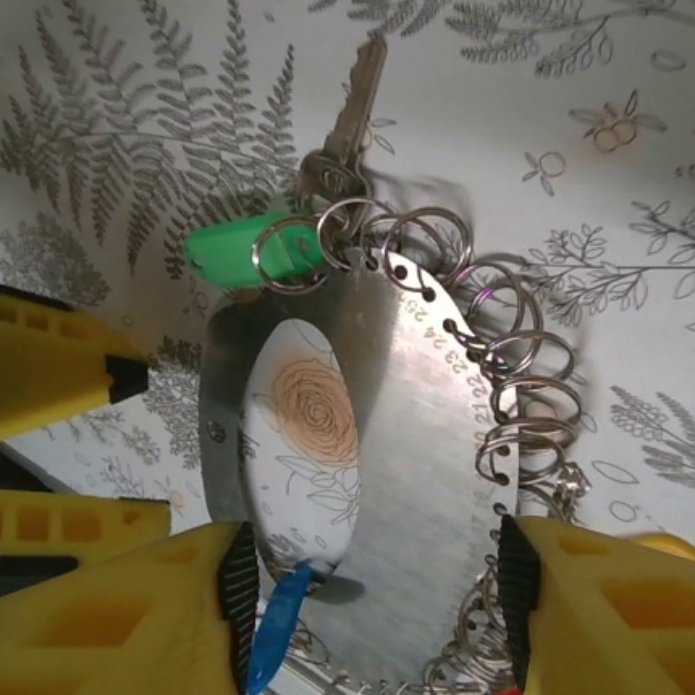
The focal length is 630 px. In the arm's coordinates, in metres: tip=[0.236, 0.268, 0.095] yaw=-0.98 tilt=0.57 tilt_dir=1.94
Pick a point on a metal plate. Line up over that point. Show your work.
Metal plate: at (385, 614)
Where the gripper would land: (545, 357)
Gap right in the image ≈ -0.051 m
Gap up in the image ≈ -0.110 m
Image right, in the arm's axes = (cos(yaw), sin(yaw)) = (cos(-0.98), sin(-0.98)) = (0.557, -0.830)
Image up, in the arm's axes = (-sin(yaw), cos(yaw)) = (0.830, 0.557)
Move = gap right × image right + gap up × image up = -0.051 × (0.557, -0.830) + (-0.110) × (0.830, 0.557) = (-0.120, -0.019) m
Goal = tip + move = (0.236, 0.268) + (-0.120, -0.019) = (0.116, 0.249) m
Length of the move = √((-0.120)² + (-0.019)²) = 0.121 m
Lined up to begin with (within 0.02 m)? 0.121 ≥ 0.02, so no
